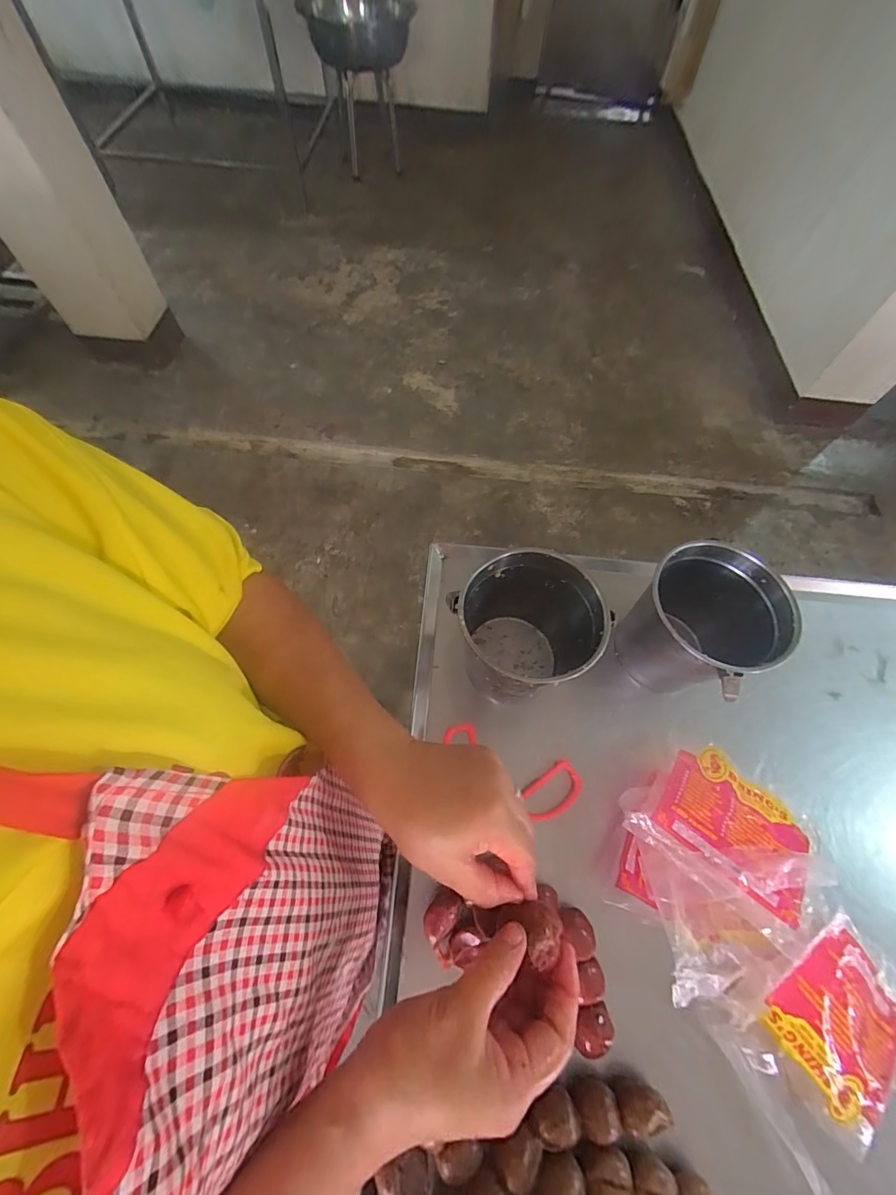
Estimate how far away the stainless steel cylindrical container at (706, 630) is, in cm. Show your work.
Edges: (614, 630), (801, 630)
True size ≈ 20.1 cm
Size in the image = 801 - 614 = 187 px
Focal length ≈ 430 px
Depth = focal length × true size / size in the image = 430 × 20.1 / 187 = 46.2 cm
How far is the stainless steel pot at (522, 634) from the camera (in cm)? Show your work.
Edges: (467, 671), (614, 616)
True size ≈ 16.5 cm
Size in the image = √((614 - 467)² + (671 - 616)²) = 157 px
Depth = focal length × true size / size in the image = 430 × 16.5 / 157 = 45.2 cm
